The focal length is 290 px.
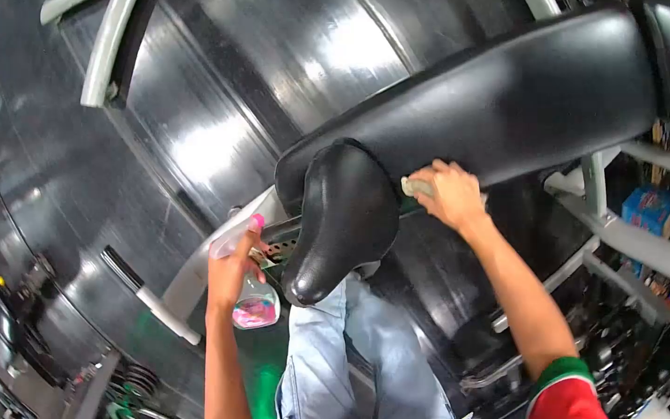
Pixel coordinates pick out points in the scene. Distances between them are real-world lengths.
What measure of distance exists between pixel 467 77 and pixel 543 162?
0.677 feet

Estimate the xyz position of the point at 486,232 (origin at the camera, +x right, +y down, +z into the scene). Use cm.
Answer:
(21.3, 3.0, 36.2)

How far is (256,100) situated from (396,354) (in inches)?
30.24

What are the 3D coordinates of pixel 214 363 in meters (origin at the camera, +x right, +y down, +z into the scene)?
(-0.152, 0.189, 0.298)

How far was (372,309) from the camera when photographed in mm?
715

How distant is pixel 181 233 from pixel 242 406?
2.550 ft

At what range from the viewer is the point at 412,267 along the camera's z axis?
1065mm

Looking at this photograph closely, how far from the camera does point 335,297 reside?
27.10 inches

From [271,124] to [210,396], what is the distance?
0.737 metres

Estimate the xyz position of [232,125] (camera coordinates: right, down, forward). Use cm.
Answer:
(-31.1, -25.7, 81.2)

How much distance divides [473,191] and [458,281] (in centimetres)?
84.0

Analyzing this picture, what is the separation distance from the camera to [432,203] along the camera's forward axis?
450 millimetres

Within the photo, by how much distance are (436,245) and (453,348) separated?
660 millimetres

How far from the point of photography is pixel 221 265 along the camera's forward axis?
0.346 m

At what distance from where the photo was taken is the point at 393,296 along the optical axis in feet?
3.546

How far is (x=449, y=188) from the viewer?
16.10 inches

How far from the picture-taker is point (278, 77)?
0.781 metres

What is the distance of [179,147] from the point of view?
2.674 feet
